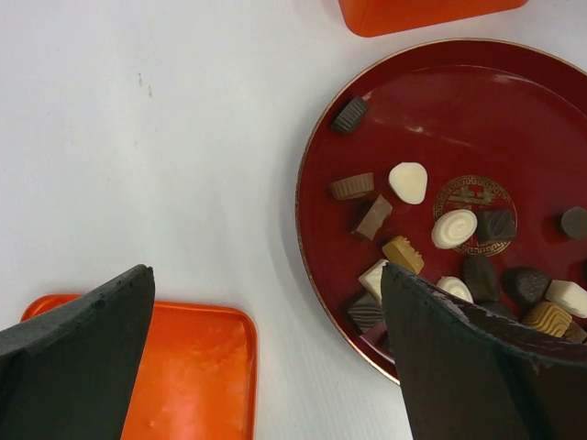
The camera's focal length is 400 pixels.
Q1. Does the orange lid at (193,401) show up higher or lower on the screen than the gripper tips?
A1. Lower.

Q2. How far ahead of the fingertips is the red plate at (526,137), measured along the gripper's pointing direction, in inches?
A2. 7.5

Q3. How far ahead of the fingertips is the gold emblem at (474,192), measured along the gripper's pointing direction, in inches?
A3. 5.8

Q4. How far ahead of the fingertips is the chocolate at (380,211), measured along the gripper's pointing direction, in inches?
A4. 4.7

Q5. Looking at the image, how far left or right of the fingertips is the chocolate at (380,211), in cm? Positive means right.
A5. 8.7

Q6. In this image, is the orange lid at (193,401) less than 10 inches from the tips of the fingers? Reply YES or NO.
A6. YES.

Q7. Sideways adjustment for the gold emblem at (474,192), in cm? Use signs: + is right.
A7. 17.3

